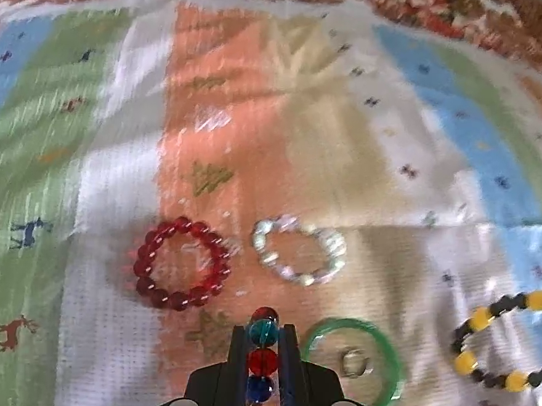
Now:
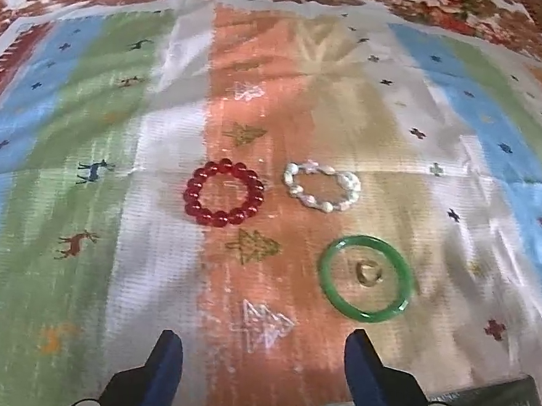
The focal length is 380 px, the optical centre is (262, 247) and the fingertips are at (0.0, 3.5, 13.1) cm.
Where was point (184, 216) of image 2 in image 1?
[135, 296]
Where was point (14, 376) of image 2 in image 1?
out of view
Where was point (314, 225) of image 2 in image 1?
[290, 304]
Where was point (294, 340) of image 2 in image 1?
out of view
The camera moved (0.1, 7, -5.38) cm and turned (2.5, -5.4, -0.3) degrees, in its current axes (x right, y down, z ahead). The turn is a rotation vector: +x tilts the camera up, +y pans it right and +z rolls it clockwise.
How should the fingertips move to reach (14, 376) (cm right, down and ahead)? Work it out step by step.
In image 1: out of view, so can't triangulate
Estimated depth ≈ 20.9 cm
Right of the camera ≈ -17.0 cm
Down from the camera ≈ 8.8 cm
From the fingertips = (right, down, depth) − fingertips = (-17.0, 8.8, 20.9) − (0.0, 3.5, 13.1) = (-17.0, 5.3, 7.8) cm
If I closed now, would that point be between the fingertips? no
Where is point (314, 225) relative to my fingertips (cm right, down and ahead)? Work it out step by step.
In image 1: (290, 304)
Lens distortion: small
Corrected for the turn = (290, 304) rotated by (-2.5, 5.4, 0.3) degrees = (326, 322)
Disparity in y = 322 − 225 = 97 px
Pixels from centre = 322 − 247 = 75 px
Depth = (focal length × move down − pixels from centre × move ahead) ÷ disparity = (380 × 7 − 75 × (-5.38)) ÷ 97 = (2660 − (-403.5)) ÷ 97 = 3063.5 ÷ 97 = 31.6 cm
Right of the camera = (x − centre x) × depth ÷ focal length = (314 − 262) × 31.6 ÷ 380 = 4.3 cm
Down from the camera = (y − centre y) × depth ÷ focal length = (225 − 247) × 31.6 ÷ 380 = -1.8 cm
From the fingertips = (right, down, depth) − fingertips = (4.3, -1.8, 31.6) − (0.0, 3.5, 13.1) = (4.3, -5.3, 18.5) cm
If I closed now, would that point be between the fingertips? no
